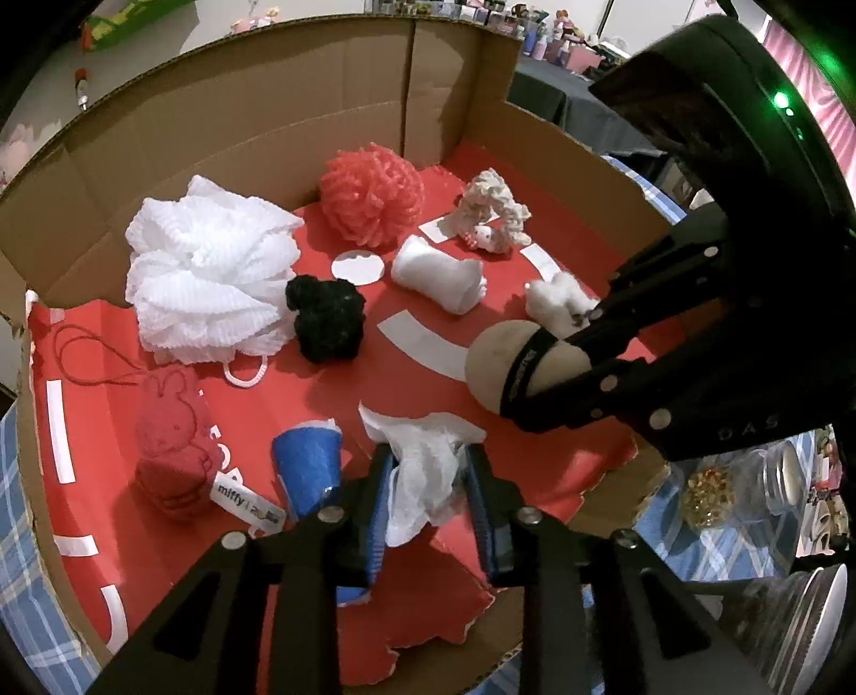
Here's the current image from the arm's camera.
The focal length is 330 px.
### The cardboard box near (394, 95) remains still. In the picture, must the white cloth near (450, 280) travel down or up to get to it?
up

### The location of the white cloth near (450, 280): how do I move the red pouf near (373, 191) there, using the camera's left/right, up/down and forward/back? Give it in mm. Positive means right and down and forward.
40, 46, 17

